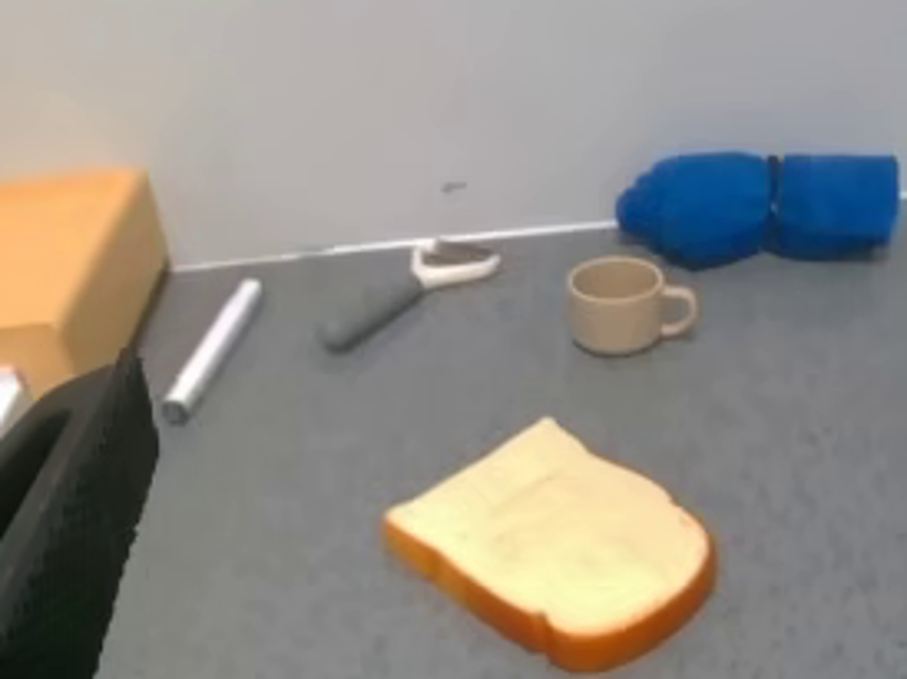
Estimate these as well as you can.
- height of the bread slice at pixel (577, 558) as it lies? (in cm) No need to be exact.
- Roughly 2 centimetres
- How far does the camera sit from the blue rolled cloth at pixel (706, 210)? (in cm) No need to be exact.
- Roughly 68 centimetres
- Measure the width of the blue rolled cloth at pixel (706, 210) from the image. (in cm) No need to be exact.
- Roughly 10 centimetres
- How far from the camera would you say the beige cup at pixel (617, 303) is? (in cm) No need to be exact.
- Roughly 60 centimetres
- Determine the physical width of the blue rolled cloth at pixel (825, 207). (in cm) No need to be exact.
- Roughly 7 centimetres
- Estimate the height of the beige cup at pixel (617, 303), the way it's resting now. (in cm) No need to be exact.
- Roughly 4 centimetres
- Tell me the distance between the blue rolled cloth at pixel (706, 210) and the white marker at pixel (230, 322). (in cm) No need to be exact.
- Roughly 31 centimetres
